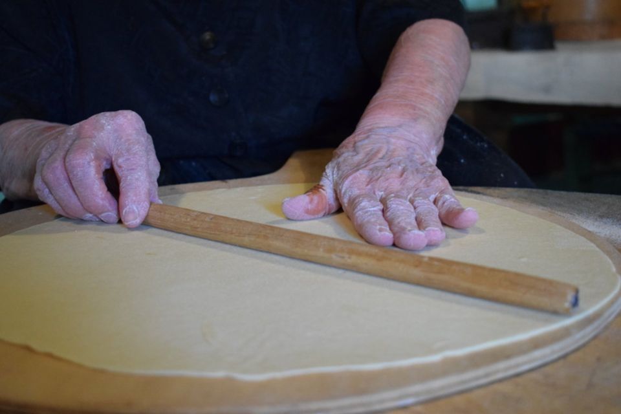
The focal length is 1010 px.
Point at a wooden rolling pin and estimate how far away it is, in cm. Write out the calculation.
Location: (370, 259)
Edge pixels: (147, 217), (577, 301)
Size in pixels = sqrt((577 - 147)^2 + (301 - 217)^2) = 438 px
Actual size: about 42.0 cm
Depth = focal length * actual size / size in pixels = 1010 * 42.0 / 438 = 96.8 cm
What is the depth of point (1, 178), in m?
1.366
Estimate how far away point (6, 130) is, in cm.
134.0
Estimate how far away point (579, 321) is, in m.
0.897
